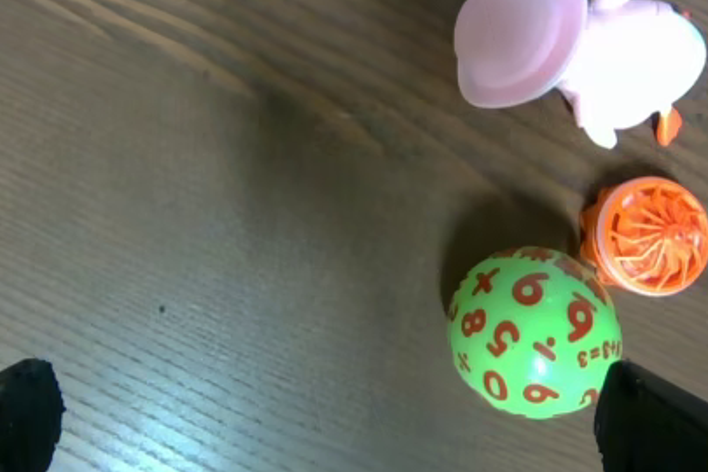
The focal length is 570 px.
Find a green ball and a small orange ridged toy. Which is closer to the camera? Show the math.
Green ball: at (534, 334), depth ≈ 19.9 cm
Small orange ridged toy: at (647, 233), depth ≈ 24.4 cm
Compare the depths: 19.9 < 24.4
Closer to the camera: green ball
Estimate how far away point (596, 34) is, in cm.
24.0
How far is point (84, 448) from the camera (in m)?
0.243
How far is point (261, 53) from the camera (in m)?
0.265
